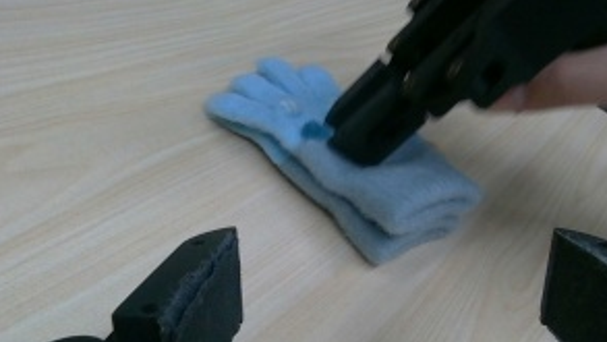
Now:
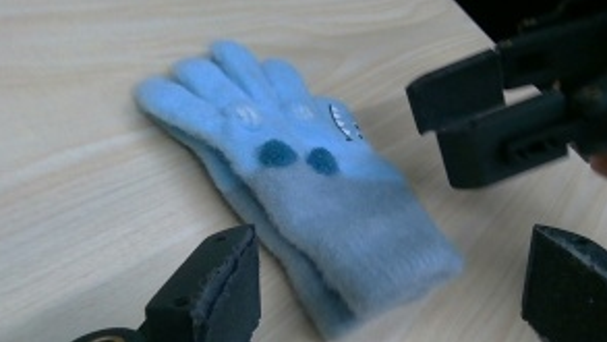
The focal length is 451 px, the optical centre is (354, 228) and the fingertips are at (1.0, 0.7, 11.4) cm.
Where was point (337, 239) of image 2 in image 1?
[366, 180]
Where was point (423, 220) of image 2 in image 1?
[438, 162]
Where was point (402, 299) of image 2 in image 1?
[431, 223]
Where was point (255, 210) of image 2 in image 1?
[303, 173]
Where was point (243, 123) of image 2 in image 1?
[286, 112]
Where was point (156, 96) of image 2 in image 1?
[220, 103]
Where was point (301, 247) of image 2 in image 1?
[340, 193]
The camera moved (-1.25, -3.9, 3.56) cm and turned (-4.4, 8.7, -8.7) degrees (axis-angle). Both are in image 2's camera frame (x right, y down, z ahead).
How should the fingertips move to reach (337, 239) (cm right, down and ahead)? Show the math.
Same point in image 1: (366, 180)
Lens distortion: small
Without the rotation = (366, 180) rotated by (4.4, -8.7, 8.7) degrees = (307, 141)
Shift in y = 141 - 239 = -98 px
Pixels from centre = 141 - 228 = -87 px
Depth = (focal length * move down - pixels from centre * move ahead) / shift = (451 * (-3.9) - (-87) * 3.56) / (-98) = (-1758.9 - (-309.72)) / (-98) = -1449.18 / (-98) = 14.8 cm
Right of the camera = (x - centre x) * depth / focal length = (337 - 354) * 14.8 / 451 = -0.6 cm
Down from the camera = (y - centre y) * depth / focal length = (239 - 228) * 14.8 / 451 = 0.4 cm
Offset = (right, down, depth) - fingertips = (-0.6, 0.4, 14.8) - (1.0, 0.7, 11.4) = (-1.6, -0.3, 3.4) cm
Between the fingers? no
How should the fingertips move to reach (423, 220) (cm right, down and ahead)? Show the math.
Same point in image 1: (438, 162)
Lens distortion: small
Without the rotation = (438, 162) rotated by (4.4, -8.7, 8.7) degrees = (381, 136)
Shift in y = 136 - 220 = -84 px
Pixels from centre = 136 - 228 = -92 px
Depth = (focal length * move down - pixels from centre * move ahead) / shift = (451 * (-3.9) - (-92) * 3.56) / (-84) = (-1758.9 - (-327.52)) / (-84) = -1431.38 / (-84) = 17.0 cm
Right of the camera = (x - centre x) * depth / focal length = (423 - 354) * 17.0 / 451 = 2.6 cm
Down from the camera = (y - centre y) * depth / focal length = (220 - 228) * 17.0 / 451 = -0.3 cm
Offset = (right, down, depth) - fingertips = (2.6, -0.3, 17.0) - (1.0, 0.7, 11.4) = (1.6, -1.0, 5.6) cm
Between the fingers? no
